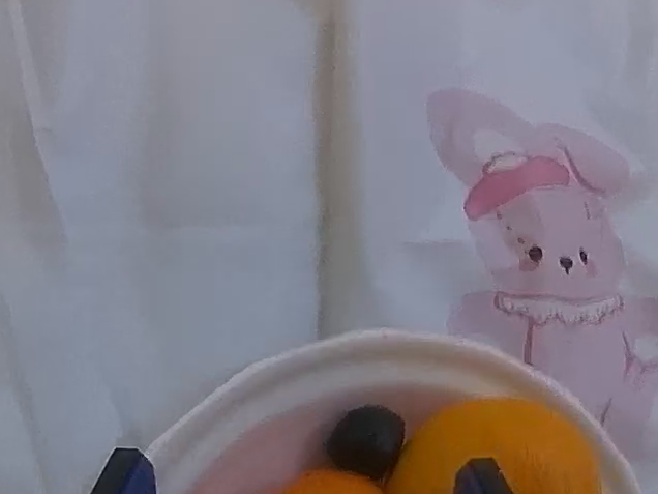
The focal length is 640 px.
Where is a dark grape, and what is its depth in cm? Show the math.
Pixel: (364, 439)
Opposite edges: (332, 427), (400, 451)
Span in the image = sqrt((400 - 332)^2 + (451 - 427)^2) = 72 px
True span ≈ 2.1 cm
Distance from the camera = focal length * true span / span in the image = 640 * 2.1 / 72 = 18.7 cm
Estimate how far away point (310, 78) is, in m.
0.220
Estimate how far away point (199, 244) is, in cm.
19.6
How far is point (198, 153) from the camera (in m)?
0.204
